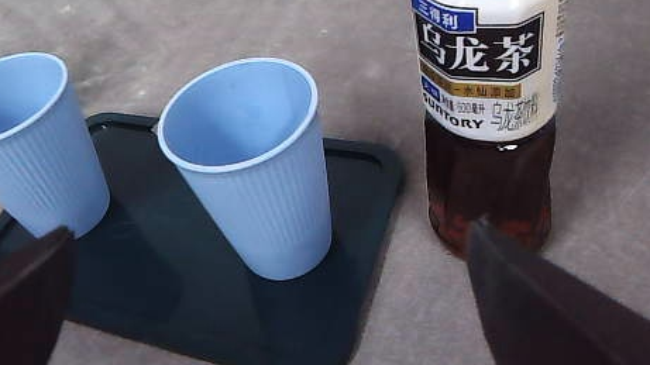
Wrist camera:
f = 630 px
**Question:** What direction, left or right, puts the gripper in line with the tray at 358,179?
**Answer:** right

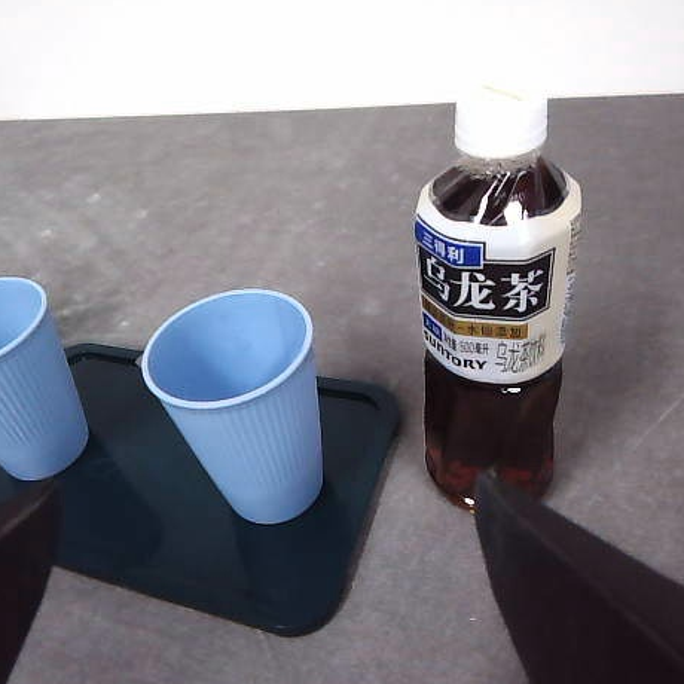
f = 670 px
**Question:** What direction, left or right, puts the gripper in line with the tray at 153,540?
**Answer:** left

